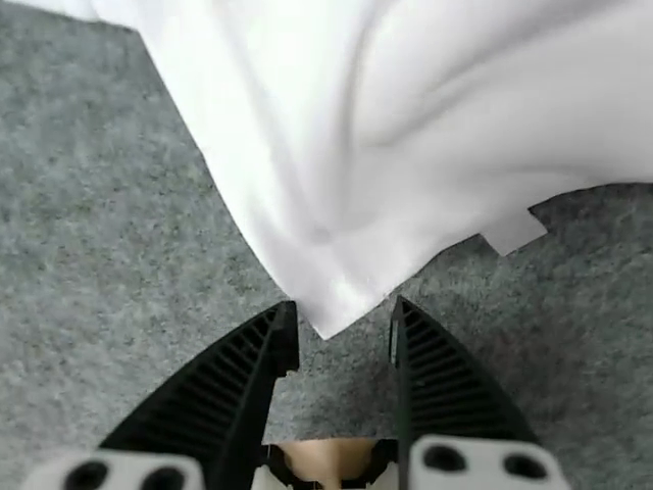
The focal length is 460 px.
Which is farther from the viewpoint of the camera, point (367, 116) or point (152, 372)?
point (152, 372)

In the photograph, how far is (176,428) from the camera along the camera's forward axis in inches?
3.40

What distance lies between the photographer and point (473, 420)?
8.5 cm

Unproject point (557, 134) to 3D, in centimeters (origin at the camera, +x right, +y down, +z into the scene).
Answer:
(6.3, -2.7, 12.0)

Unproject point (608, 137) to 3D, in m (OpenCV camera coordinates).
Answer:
(0.076, -0.027, 0.120)

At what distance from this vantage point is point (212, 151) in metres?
0.12

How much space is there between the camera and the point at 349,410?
16.3 centimetres

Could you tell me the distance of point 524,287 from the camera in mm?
144

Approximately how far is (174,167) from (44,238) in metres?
0.04

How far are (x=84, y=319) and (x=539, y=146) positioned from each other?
0.14 meters

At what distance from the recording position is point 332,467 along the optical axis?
0.18 meters

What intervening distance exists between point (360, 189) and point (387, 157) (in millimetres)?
11

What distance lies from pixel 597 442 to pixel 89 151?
202 millimetres

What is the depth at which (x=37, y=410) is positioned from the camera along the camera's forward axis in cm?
16.4

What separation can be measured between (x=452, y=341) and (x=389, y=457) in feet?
0.32

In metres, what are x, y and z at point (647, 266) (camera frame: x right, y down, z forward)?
(0.101, 0.008, 0.141)

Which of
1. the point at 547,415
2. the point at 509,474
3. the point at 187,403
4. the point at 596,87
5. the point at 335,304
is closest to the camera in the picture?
the point at 509,474

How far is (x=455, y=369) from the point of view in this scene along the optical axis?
0.324 ft

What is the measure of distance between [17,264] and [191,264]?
5.1cm

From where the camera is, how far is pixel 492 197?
0.421 ft

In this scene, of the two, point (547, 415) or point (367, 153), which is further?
point (547, 415)

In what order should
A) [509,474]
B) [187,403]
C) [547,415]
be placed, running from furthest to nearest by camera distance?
[547,415]
[187,403]
[509,474]

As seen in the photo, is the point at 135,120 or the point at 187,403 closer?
the point at 187,403
